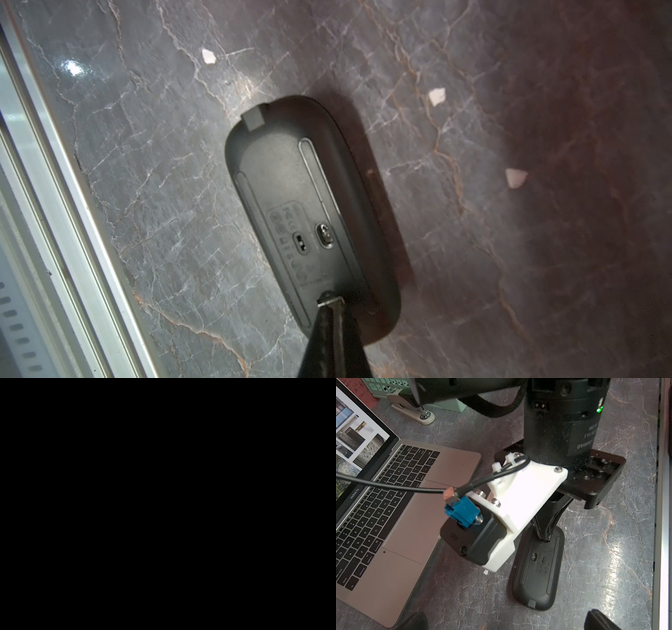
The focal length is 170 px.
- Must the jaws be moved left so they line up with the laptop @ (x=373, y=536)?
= Yes
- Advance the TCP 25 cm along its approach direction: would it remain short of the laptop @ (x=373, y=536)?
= No
